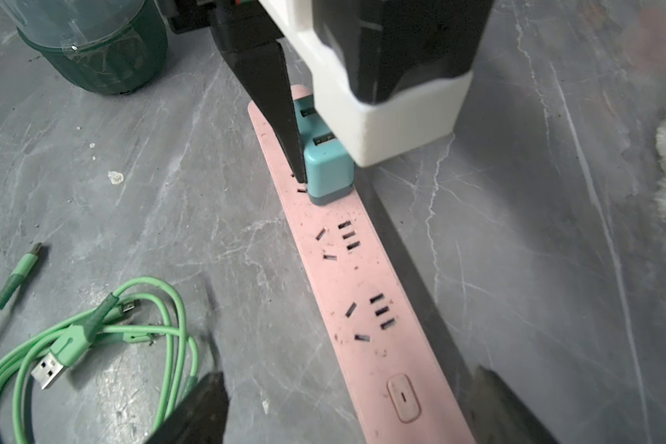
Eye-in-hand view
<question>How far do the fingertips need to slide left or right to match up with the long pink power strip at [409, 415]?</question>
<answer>Should be 3.1 centimeters to the right.</answer>
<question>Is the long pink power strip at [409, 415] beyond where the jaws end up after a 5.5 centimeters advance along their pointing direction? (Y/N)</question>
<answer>N</answer>
